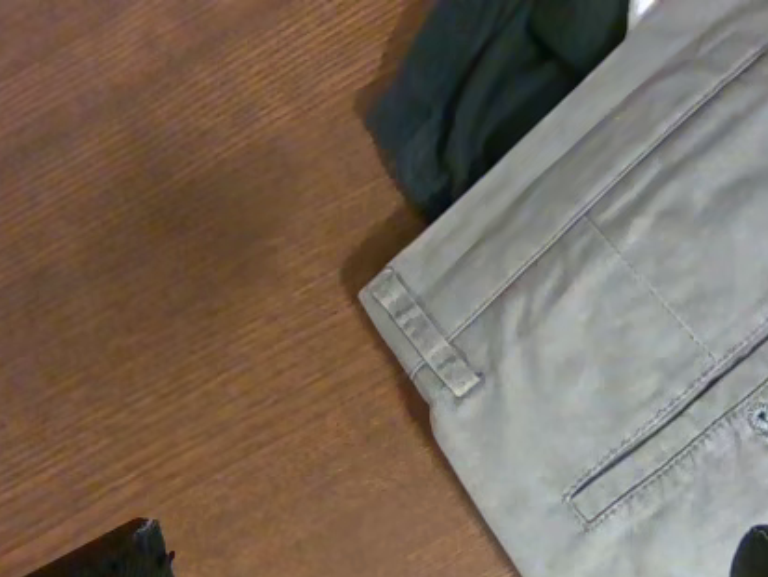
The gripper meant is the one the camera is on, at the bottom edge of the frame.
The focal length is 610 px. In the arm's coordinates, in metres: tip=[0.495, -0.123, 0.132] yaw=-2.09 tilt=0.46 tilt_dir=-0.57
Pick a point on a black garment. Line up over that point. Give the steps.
Black garment: pixel (503, 54)
Going straight down, the gripper lands at: (442, 440)
Gap right in the image ≈ 0.022 m
Gap up in the image ≈ 0.141 m
Image right, in the arm's axes = (cos(yaw), sin(yaw)) = (cos(-2.09), sin(-2.09)) = (-0.496, -0.868)
Image up, in the arm's axes = (-sin(yaw), cos(yaw)) = (0.868, -0.496)
Move = gap right * image right + gap up * image up = 0.022 * (-0.496, -0.868) + 0.141 * (0.868, -0.496) = (0.111, -0.089) m
New position = tip + move = (0.495, -0.123) + (0.111, -0.089) = (0.606, -0.212) m
Distance to move = sqrt(0.111^2 + (-0.089)^2) = 0.142 m
Lined up before moving (within 0.02 m)? 0.142 >= 0.02, so no
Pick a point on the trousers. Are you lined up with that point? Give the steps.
Trousers: pixel (713, 317)
Going straight down, the gripper lands at: (442, 440)
Gap right in the image ≈ 0.090 m
Gap up in the image ≈ 0.044 m
Image right, in the arm's axes = (cos(yaw), sin(yaw)) = (cos(-2.09), sin(-2.09)) = (-0.496, -0.868)
Image up, in the arm's axes = (-sin(yaw), cos(yaw)) = (0.868, -0.496)
Move = gap right * image right + gap up * image up = 0.090 * (-0.496, -0.868) + 0.044 * (0.868, -0.496) = (-0.006, -0.100) m
New position = tip + move = (0.495, -0.123) + (-0.006, -0.100) = (0.489, -0.223) m
Distance to move = sqrt((-0.006)^2 + (-0.100)^2) = 0.100 m
Lined up (within 0.02 m)? 0.100 >= 0.02, so no
